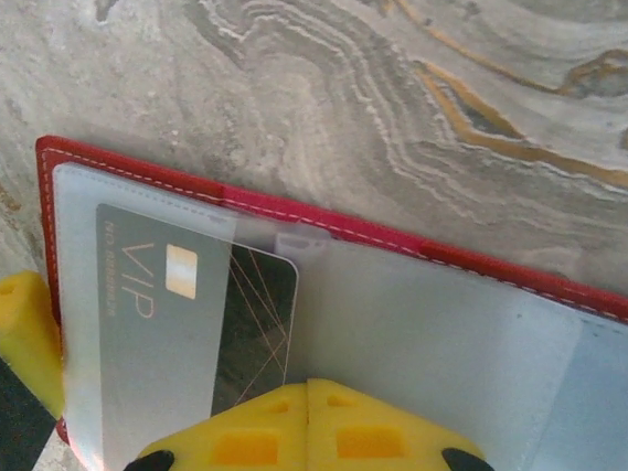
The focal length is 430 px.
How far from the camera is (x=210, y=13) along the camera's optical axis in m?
0.089

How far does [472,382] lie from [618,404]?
23 mm

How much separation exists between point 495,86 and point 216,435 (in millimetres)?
73

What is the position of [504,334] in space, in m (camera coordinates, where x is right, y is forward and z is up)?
(0.034, 0.076, -0.017)

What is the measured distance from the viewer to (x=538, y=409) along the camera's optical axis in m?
0.077

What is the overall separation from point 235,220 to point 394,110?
0.039 metres

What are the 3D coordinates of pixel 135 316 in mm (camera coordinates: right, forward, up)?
(-45, 107, -20)

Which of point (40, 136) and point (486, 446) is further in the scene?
point (40, 136)

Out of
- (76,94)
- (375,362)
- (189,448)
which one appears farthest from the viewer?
(76,94)

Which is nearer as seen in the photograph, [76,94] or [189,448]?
[189,448]

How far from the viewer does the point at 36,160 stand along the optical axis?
118mm

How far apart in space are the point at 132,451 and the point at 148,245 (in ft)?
0.213

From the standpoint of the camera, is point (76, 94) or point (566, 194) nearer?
point (566, 194)

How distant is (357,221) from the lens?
0.279ft

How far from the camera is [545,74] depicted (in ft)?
0.223

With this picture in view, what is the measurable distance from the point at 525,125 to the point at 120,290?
0.096 meters

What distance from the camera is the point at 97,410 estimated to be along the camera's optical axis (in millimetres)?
123

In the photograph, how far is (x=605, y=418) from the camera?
0.074 meters

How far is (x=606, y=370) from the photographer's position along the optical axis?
7.2 cm

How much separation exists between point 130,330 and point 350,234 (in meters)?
0.064

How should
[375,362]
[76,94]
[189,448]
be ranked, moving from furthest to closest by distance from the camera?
[76,94]
[375,362]
[189,448]

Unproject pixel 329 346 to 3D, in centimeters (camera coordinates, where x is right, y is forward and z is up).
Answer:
(0.3, 9.0, -2.3)

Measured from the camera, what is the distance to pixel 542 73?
68 millimetres
